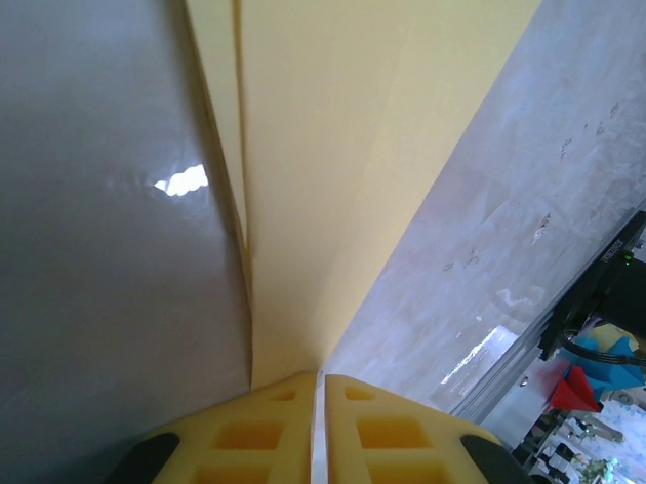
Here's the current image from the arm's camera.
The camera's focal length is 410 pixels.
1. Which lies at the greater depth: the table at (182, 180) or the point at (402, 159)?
The point at (402, 159) is deeper.
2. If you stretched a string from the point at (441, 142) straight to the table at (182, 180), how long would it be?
Best guess: 5.7 centimetres.
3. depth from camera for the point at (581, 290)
Close to 32.6 centimetres.
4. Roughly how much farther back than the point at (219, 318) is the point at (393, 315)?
My estimate is 4.5 centimetres.
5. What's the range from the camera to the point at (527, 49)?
About 9.3 centimetres from the camera.
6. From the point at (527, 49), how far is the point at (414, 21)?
Around 4.6 centimetres, point to point.
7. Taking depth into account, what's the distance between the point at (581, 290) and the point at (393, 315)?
It comes to 29.0 centimetres.
